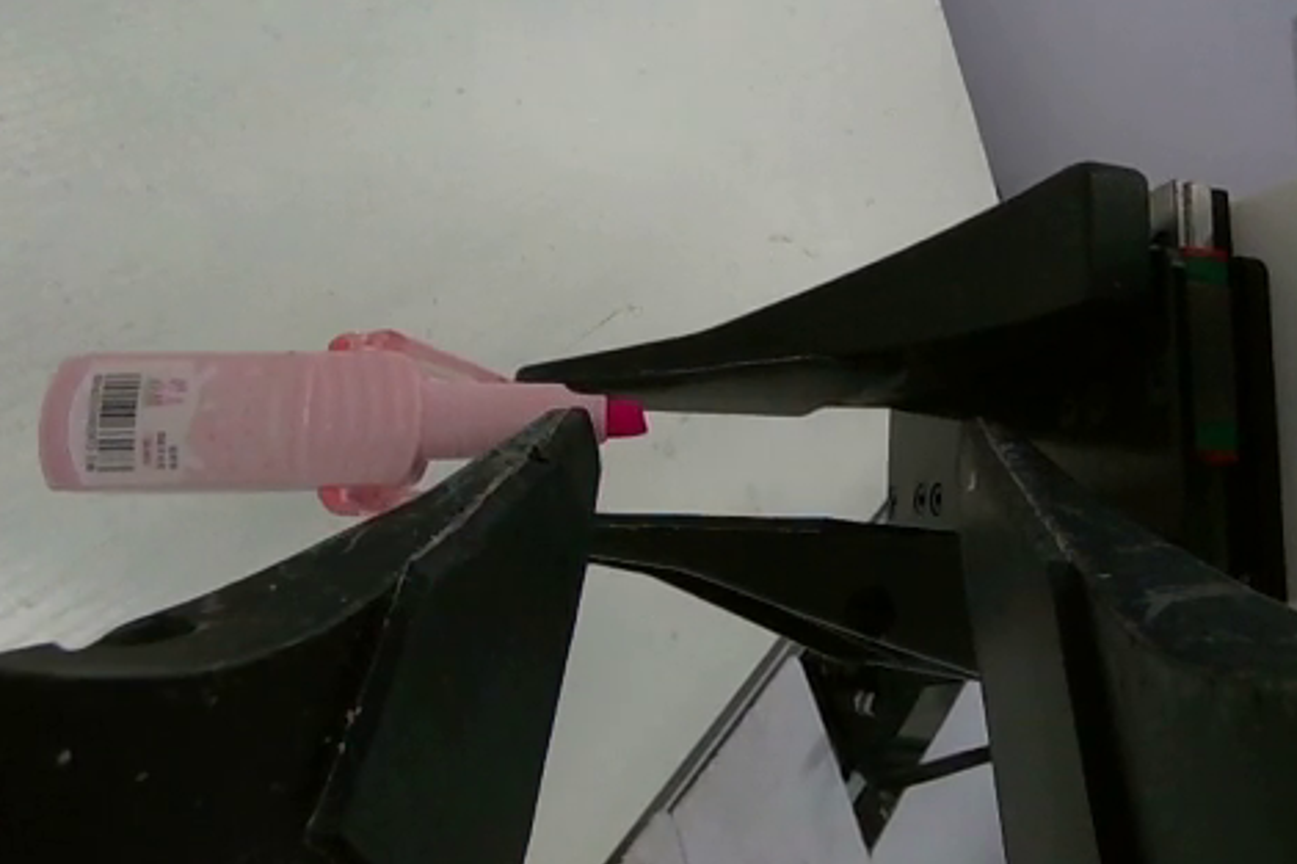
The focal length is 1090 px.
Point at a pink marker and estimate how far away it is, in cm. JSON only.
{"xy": [349, 423], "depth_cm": 14.5}
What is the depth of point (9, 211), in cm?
23.8
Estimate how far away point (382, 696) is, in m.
0.081
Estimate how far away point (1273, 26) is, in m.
0.622
